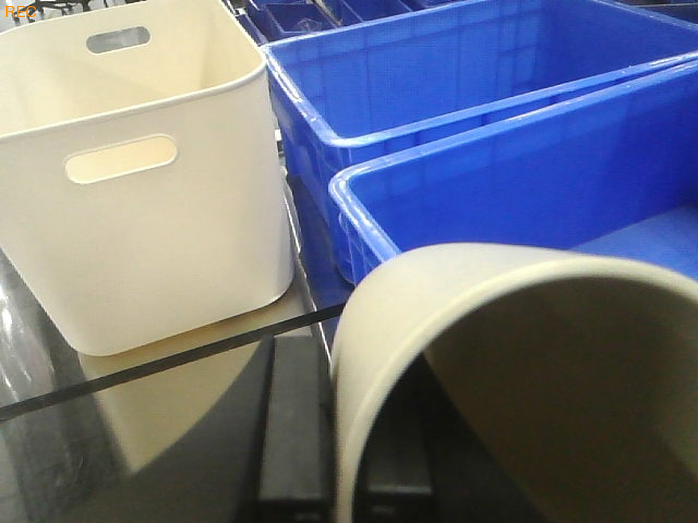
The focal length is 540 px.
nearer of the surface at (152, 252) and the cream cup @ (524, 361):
The cream cup @ (524, 361)
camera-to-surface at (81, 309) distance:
465 millimetres
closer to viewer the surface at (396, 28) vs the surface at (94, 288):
The surface at (94, 288)
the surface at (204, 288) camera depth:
490 millimetres
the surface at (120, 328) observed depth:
488 millimetres
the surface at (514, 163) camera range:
446 millimetres
